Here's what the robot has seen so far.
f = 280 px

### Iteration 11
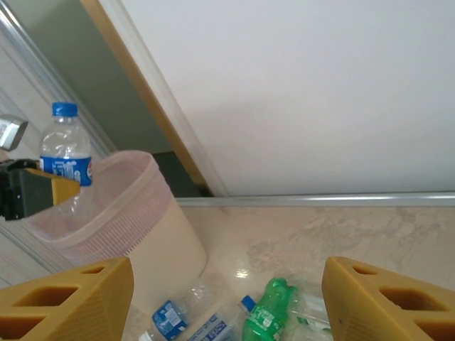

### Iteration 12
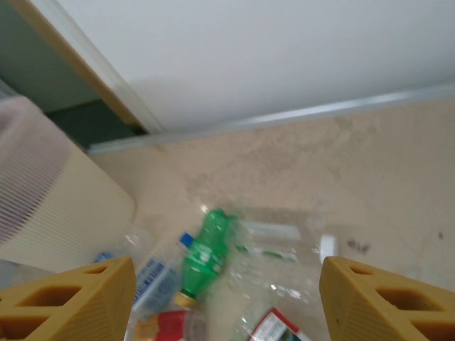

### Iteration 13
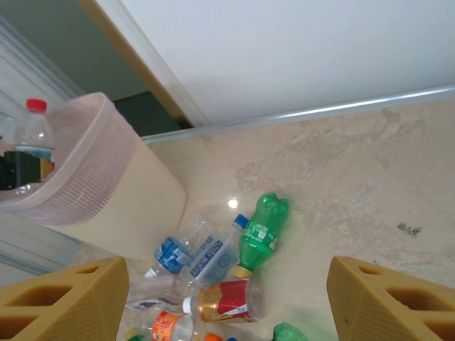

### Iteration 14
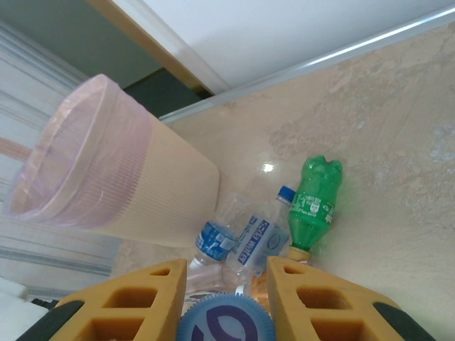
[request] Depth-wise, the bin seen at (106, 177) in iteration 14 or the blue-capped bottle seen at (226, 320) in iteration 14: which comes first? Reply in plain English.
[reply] Looks like the blue-capped bottle.
